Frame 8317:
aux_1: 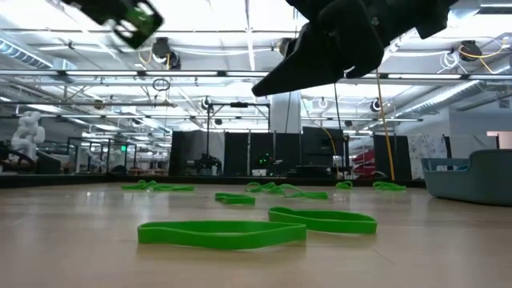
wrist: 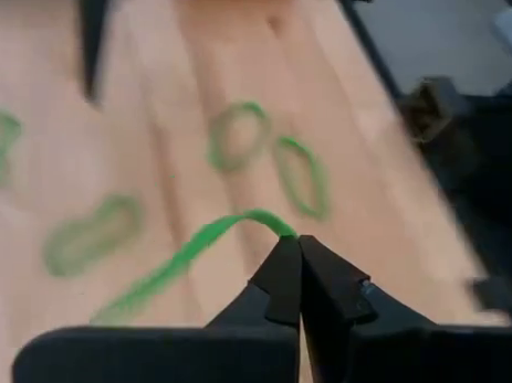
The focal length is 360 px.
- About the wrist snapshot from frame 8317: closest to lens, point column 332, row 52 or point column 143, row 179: point column 143, row 179
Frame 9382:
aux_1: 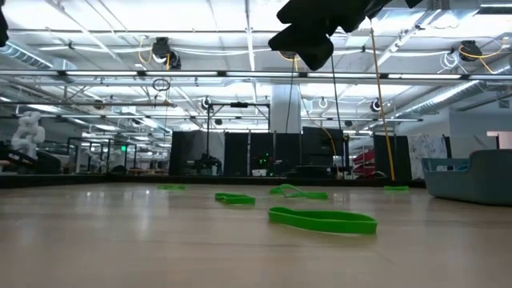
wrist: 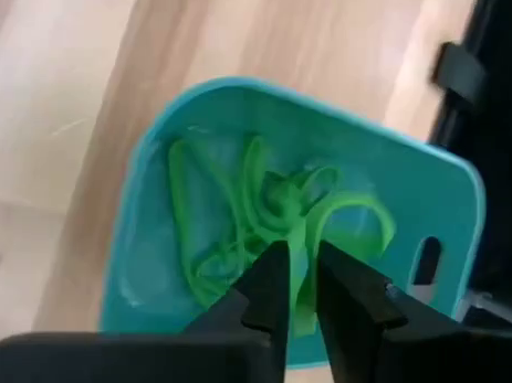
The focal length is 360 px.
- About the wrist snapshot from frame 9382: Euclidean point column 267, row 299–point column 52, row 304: 110 mm
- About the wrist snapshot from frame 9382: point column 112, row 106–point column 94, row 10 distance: 33 mm
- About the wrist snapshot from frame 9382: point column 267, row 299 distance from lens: 67 mm
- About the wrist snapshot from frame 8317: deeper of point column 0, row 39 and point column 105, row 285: point column 0, row 39
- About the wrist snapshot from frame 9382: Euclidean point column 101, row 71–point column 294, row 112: 73 mm
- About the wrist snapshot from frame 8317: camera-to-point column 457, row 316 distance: 262 mm
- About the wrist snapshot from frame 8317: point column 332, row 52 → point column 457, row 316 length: 272 mm
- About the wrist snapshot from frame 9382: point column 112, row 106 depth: 137 mm
